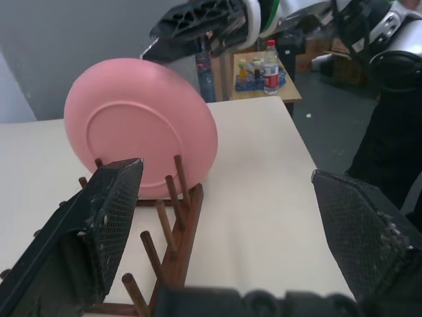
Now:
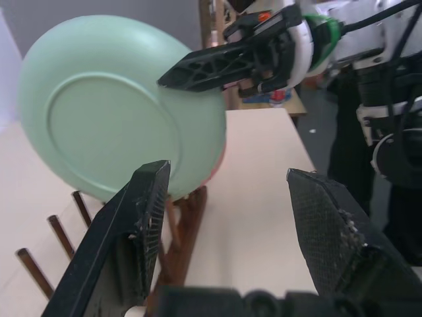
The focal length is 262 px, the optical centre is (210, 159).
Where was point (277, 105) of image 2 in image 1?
[271, 92]
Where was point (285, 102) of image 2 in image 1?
[279, 89]
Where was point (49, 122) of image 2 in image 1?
moved
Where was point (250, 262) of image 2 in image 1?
[250, 260]
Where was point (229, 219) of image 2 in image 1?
[226, 216]
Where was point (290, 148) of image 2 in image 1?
[286, 137]
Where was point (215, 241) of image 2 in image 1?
[214, 239]
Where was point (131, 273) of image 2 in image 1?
on the gripper
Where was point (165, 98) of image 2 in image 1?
moved
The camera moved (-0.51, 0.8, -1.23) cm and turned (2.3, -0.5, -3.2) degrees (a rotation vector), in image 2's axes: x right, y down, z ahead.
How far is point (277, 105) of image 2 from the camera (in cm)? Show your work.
Same point in image 1: (271, 92)
Lens distortion: small
Corrected for the turn = (271, 92) rotated by (-2.3, 0.5, 3.2) degrees = (276, 106)
Parallax in x = 276 - 277 = -1 px, too small to triangulate
Depth ≈ 106.2 cm
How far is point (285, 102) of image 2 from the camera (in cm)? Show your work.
Same point in image 1: (279, 89)
Lens distortion: small
Corrected for the turn = (279, 89) rotated by (-2.3, 0.5, 3.2) degrees = (284, 104)
Parallax in y = 104 - 102 = 2 px, too small to triangulate
Depth ≈ 108.2 cm
